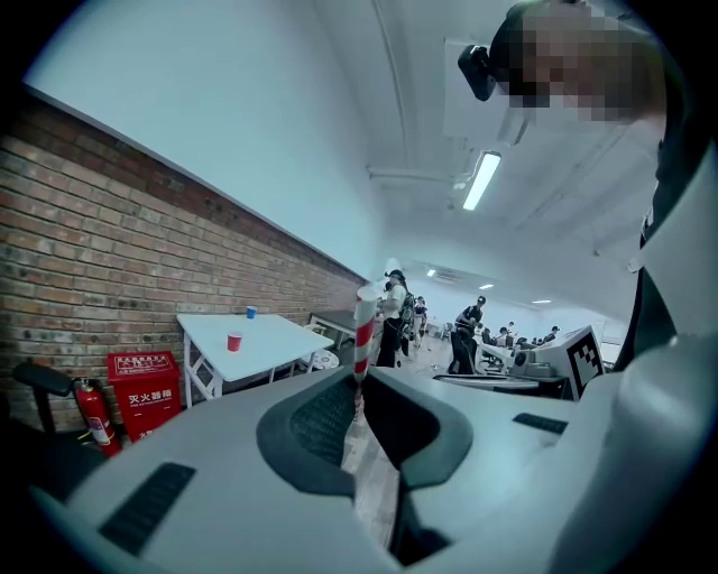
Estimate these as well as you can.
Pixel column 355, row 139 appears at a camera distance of 5.4 feet.
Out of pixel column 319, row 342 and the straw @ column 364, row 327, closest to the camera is the straw @ column 364, row 327.
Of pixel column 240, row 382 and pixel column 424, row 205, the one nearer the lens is pixel column 240, row 382.
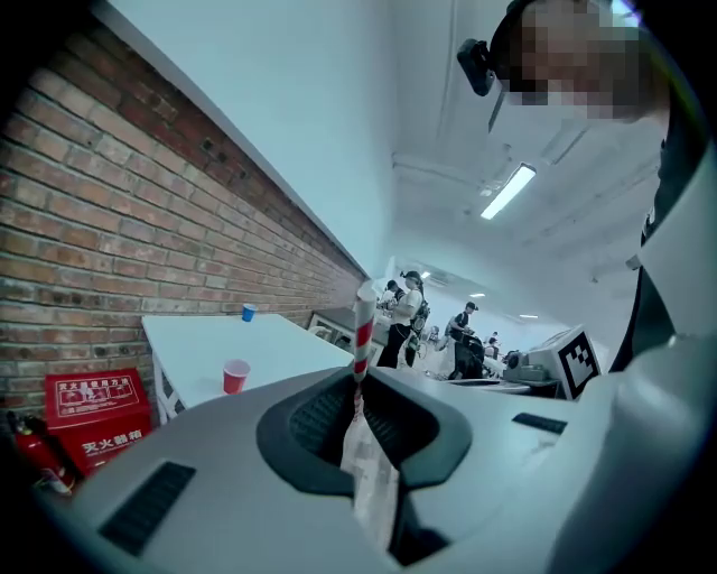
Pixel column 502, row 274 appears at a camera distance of 10.0 feet.
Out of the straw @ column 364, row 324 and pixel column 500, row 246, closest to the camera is the straw @ column 364, row 324.
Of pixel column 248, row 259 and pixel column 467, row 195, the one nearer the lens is pixel column 248, row 259.
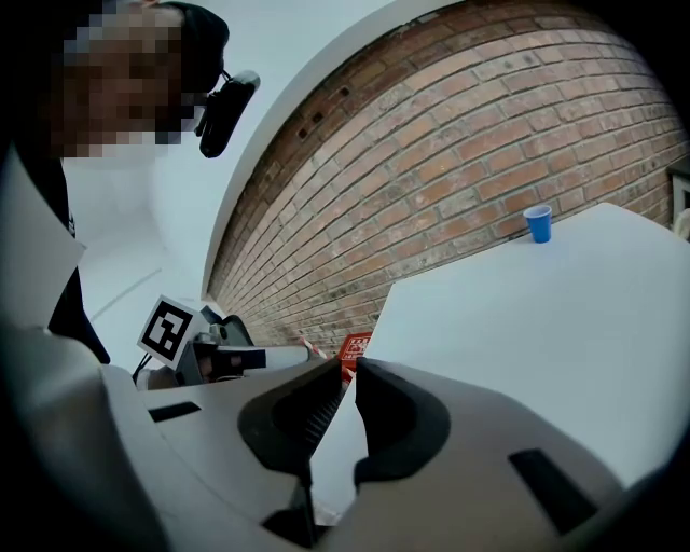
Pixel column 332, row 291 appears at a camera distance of 2.6 feet.
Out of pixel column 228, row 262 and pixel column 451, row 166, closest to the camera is pixel column 451, row 166.
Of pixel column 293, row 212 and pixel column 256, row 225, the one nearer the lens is pixel column 293, row 212.
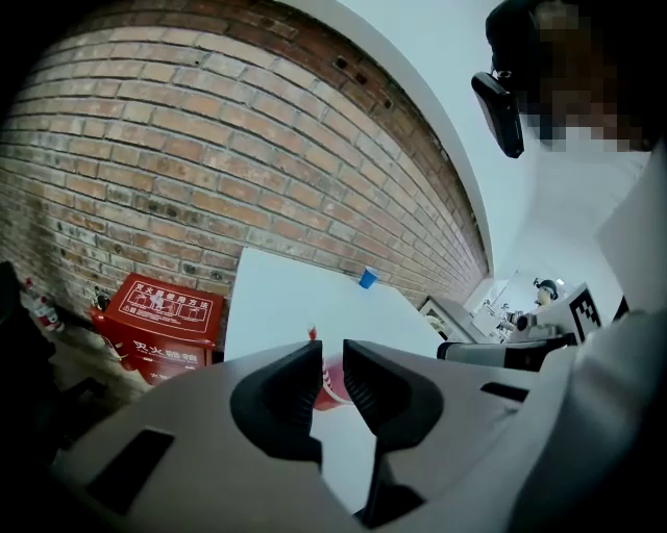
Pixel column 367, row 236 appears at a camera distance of 2.2 feet.
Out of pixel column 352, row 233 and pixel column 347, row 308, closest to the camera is pixel column 347, row 308.
